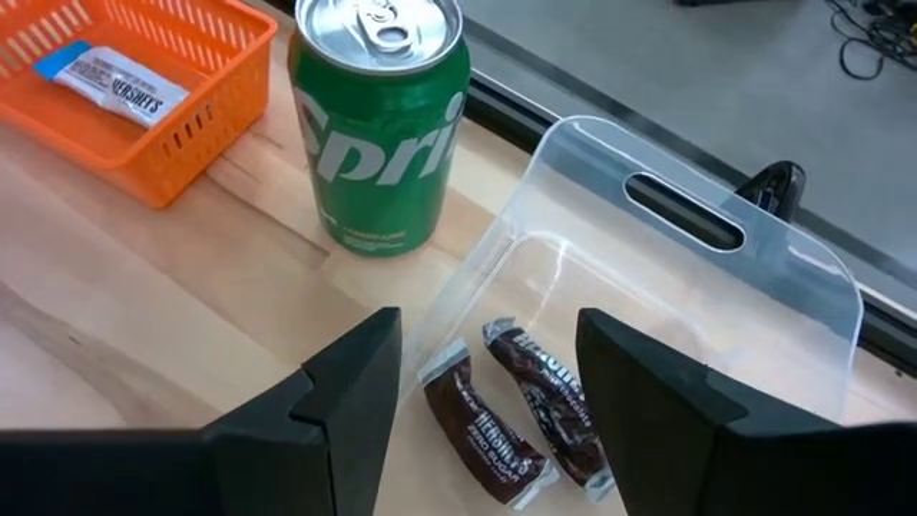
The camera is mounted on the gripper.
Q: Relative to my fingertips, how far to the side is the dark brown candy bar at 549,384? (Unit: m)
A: Right by 0.03 m.
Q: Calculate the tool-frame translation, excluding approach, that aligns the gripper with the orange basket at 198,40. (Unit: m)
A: Left by 0.16 m, then up by 0.08 m.
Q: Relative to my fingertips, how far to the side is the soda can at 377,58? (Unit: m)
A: Left by 0.04 m.
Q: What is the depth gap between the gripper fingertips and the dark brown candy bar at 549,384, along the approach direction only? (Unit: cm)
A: 8 cm.
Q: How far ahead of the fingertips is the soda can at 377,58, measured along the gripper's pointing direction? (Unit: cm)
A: 6 cm.
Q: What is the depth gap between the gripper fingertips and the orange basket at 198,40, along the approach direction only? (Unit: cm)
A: 20 cm.
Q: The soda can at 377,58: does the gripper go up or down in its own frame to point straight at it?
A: Up.
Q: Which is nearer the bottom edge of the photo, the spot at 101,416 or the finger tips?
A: The spot at 101,416.
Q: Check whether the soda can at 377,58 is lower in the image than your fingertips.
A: No.
